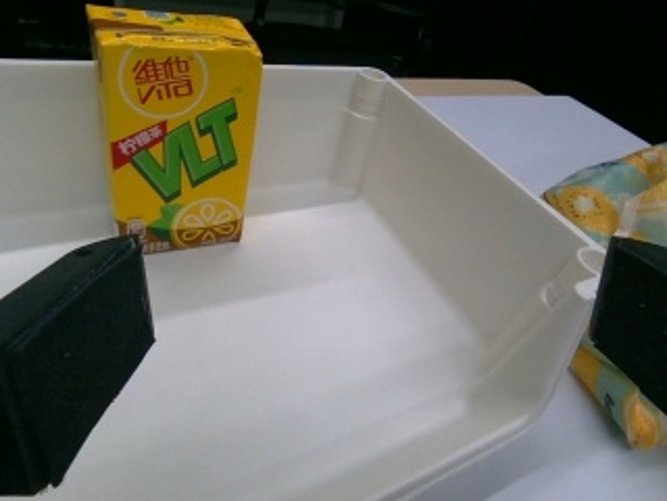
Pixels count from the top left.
Determine whether the spot at (211,468) is positioned at a distance of less than 8 centimeters from the camera.
no

Determine whether the spot at (80,241) is positioned at a distance of less than 11 centimeters from the camera.
no

Determine whether the spot at (299,151) is positioned at a distance of less than 22 centimeters from the camera.
no

